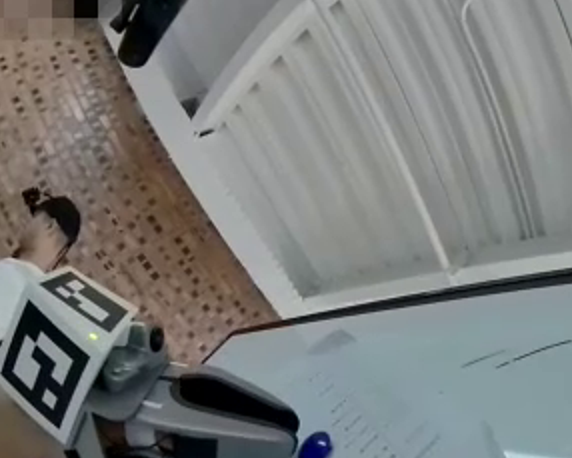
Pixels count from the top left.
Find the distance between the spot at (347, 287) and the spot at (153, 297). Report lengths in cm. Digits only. 119.8
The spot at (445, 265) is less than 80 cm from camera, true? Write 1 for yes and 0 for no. 0
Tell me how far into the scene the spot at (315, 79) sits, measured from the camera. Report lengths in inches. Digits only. 66.8
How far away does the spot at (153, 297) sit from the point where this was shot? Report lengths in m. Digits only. 1.831
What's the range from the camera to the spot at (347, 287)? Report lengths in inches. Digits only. 79.0
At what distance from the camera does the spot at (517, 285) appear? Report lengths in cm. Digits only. 20.8
